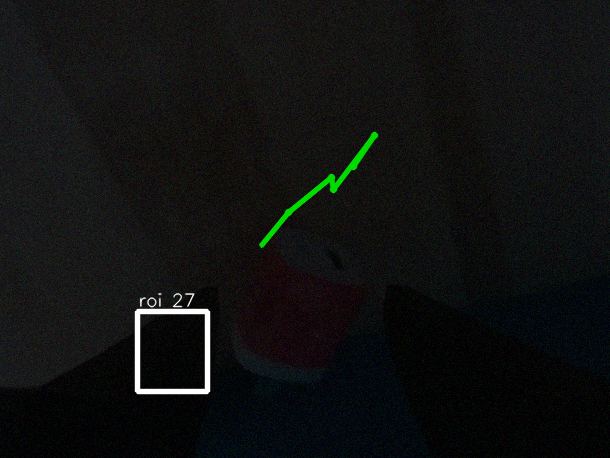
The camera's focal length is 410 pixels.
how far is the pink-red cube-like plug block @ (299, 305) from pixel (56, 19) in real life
approx. 94 mm
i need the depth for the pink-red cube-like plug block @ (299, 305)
approx. 106 mm
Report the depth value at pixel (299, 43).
approx. 105 mm
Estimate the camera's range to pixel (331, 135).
approx. 116 mm
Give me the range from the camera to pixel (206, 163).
approx. 116 mm
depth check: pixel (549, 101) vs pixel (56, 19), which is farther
pixel (549, 101)
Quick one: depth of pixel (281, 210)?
approx. 125 mm
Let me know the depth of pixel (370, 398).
approx. 125 mm
